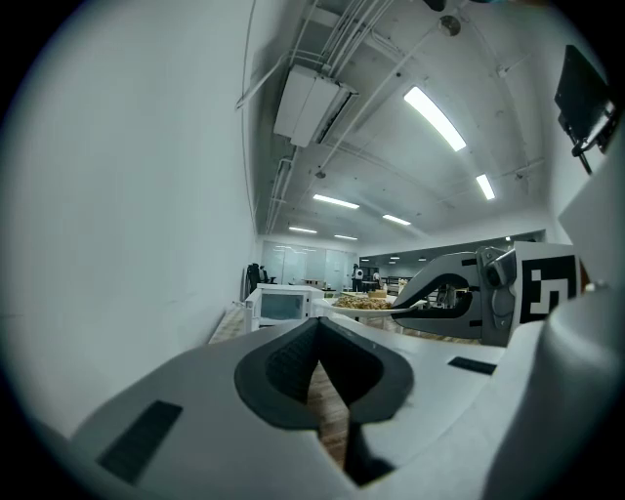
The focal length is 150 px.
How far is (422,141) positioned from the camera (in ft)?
6.04

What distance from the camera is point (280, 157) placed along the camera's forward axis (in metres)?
2.86

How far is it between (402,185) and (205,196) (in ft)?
13.93

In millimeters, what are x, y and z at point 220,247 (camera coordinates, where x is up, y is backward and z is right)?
(2, -1055, -750)

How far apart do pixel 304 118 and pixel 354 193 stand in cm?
318.4

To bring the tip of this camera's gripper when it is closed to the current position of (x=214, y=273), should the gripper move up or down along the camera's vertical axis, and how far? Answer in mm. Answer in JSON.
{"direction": "down", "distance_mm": 138}

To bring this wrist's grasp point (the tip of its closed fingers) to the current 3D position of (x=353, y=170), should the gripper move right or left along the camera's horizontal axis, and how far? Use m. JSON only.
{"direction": "right", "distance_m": 0.900}

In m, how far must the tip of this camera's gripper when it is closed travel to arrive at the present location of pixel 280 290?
0.86

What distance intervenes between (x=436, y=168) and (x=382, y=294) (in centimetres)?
283.3

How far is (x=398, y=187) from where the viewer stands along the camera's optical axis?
140.82 inches

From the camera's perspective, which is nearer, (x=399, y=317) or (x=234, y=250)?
(x=399, y=317)

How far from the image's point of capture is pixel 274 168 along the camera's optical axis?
322.8 centimetres

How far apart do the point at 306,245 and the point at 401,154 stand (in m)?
4.12

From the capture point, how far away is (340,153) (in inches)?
107.61

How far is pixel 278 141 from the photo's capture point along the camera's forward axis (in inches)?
94.50

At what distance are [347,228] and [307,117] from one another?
472.4 cm

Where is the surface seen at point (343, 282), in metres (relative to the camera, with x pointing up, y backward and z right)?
(-1.335, -5.484, 1.087)

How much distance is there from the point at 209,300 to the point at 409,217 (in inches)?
249.78

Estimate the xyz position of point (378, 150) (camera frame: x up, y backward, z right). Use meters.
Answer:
(1.797, -2.320, 1.177)

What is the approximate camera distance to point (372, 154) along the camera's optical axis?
2.43 m

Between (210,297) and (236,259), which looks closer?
(210,297)

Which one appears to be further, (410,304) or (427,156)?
(427,156)

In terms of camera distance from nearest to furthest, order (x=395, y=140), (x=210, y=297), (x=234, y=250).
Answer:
(x=210, y=297) → (x=234, y=250) → (x=395, y=140)

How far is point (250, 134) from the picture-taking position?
1170 millimetres

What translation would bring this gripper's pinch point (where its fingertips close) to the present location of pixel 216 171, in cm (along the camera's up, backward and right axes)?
(49.4, -59.1, -57.3)

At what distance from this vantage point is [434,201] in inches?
147.76

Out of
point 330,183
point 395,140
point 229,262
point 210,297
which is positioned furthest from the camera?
point 330,183
